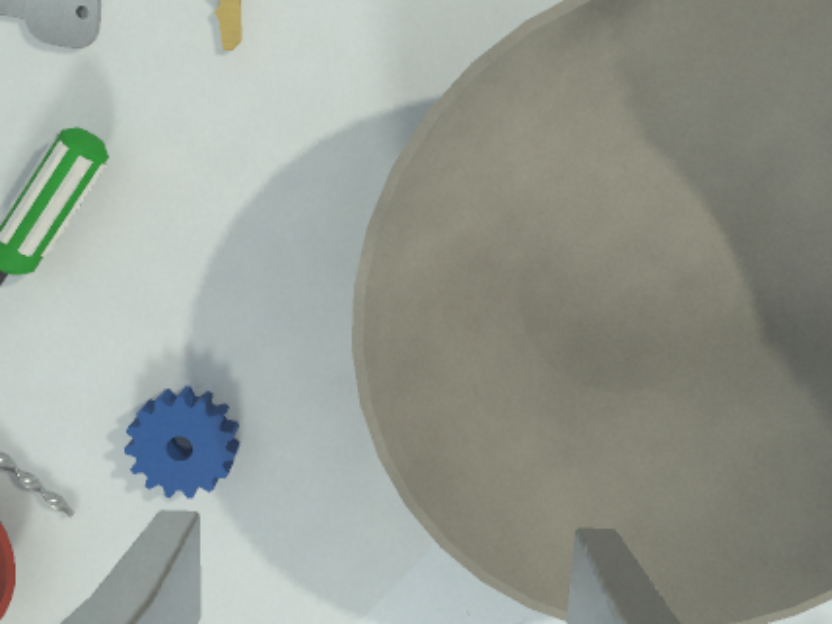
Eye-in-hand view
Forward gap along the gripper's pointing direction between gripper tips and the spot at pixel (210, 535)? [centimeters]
10.3 cm along the approach axis.
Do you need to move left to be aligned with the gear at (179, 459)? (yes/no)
Yes.
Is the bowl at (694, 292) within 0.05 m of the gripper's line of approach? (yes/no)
No.
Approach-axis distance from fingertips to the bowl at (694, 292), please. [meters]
Around 0.105 m forward.
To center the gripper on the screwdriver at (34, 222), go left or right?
Left, as far as I can tell.
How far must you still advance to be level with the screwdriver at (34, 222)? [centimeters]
Something like 8.5 cm.
